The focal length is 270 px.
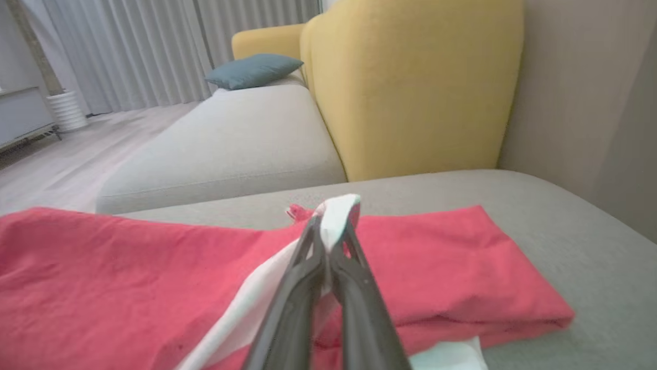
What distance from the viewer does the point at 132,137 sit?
7.431 ft

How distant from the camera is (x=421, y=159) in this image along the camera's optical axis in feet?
1.76

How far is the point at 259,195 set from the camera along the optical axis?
0.43 metres

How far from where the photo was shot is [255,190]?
0.57 m

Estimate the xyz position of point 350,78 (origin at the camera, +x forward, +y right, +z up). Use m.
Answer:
(0.515, 0.039, 0.195)

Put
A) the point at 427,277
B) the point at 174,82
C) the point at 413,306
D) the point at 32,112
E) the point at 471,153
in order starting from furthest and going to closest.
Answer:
the point at 174,82 > the point at 32,112 > the point at 471,153 > the point at 427,277 > the point at 413,306

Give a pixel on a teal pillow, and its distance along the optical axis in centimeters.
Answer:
(252, 69), 157.5 centimeters

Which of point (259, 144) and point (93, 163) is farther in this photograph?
point (93, 163)

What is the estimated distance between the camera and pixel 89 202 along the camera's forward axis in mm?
1276

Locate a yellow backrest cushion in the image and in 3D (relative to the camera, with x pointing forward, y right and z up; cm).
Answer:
[414,74], at (46.5, 14.2, 18.3)

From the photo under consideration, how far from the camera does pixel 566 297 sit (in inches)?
8.40

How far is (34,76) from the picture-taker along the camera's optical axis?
8.362ft

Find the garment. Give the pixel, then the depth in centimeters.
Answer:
(457, 257), 21.6 centimeters

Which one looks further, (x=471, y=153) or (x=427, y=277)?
(x=471, y=153)

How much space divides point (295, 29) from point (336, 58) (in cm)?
230.5

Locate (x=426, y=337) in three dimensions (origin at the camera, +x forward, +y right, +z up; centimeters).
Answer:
(16.7, 6.2, -9.6)

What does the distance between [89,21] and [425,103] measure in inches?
163.40

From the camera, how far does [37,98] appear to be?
2276mm

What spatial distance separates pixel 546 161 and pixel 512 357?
1.417 ft

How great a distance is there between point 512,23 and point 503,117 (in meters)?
0.16
